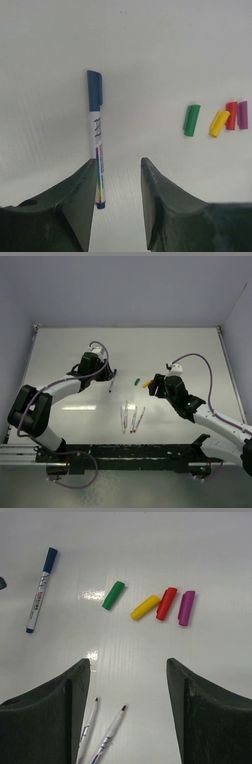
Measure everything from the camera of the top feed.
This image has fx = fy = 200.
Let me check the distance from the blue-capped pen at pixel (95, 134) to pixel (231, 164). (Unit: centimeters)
21.3 cm
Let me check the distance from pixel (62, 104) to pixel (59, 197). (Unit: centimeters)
13.3 cm
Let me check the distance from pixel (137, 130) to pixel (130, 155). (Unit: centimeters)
2.9 cm
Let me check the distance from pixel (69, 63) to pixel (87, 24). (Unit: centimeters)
4.6 cm
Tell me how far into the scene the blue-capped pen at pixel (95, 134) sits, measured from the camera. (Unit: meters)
0.208 m
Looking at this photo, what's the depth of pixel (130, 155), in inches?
9.0 in
